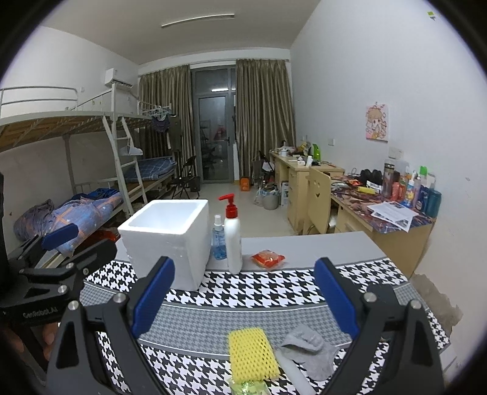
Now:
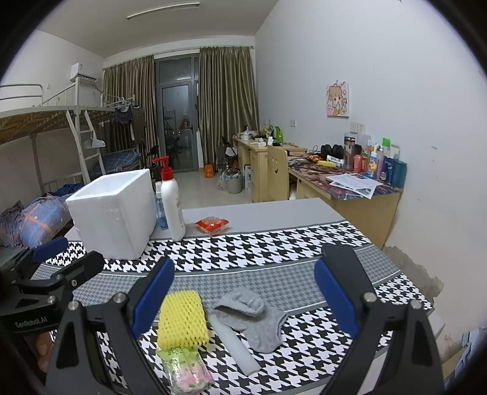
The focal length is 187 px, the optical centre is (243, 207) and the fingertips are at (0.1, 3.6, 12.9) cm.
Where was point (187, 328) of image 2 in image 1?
[261, 365]
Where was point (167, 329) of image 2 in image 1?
[241, 365]
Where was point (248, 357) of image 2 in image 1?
[306, 384]
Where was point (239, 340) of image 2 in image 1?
[299, 371]
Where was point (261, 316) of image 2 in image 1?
[319, 351]
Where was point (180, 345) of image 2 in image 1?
[254, 379]
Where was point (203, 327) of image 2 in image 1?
[274, 363]
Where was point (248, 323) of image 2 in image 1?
[307, 356]
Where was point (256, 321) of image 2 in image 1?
[313, 355]
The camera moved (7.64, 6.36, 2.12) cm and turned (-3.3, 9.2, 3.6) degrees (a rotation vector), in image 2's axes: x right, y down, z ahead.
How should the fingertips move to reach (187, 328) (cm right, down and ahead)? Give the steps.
Same point in image 1: (261, 365)
Lens distortion: too large to triangulate
Depth by eye ≈ 19.0 cm
Right of the camera ≈ -7.0 cm
Down from the camera ≈ 15.2 cm
Offset = (right, down, depth) − fingertips = (-7.0, 15.2, 19.0) − (0.1, 3.6, 12.9) = (-7.1, 11.6, 6.1) cm
Between the fingers? no
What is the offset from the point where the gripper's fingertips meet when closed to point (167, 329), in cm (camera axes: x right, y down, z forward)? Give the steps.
Same point in image 1: (241, 365)
Lens distortion: too large to triangulate
Depth by eye ≈ 18.8 cm
Right of the camera ≈ -9.9 cm
Down from the camera ≈ 15.8 cm
Offset = (right, down, depth) − fingertips = (-9.9, 15.8, 18.8) − (0.1, 3.6, 12.9) = (-10.0, 12.2, 5.9) cm
Between the fingers? no
